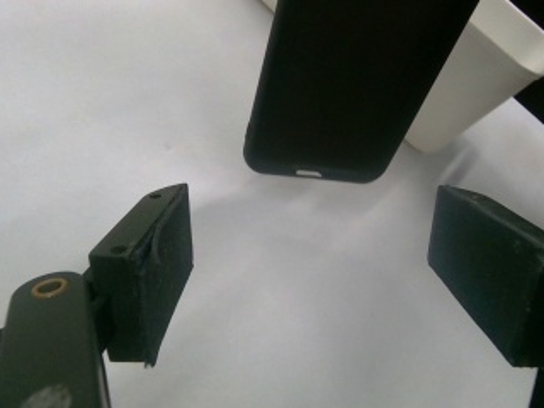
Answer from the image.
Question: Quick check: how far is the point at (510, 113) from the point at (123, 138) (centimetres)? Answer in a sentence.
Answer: I get 40.6cm.

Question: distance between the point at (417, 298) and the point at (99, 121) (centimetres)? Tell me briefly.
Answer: approx 20.8cm

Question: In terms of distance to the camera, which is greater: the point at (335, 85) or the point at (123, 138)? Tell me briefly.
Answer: Probably the point at (123, 138).

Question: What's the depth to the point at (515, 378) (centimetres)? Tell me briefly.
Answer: 22.2cm.

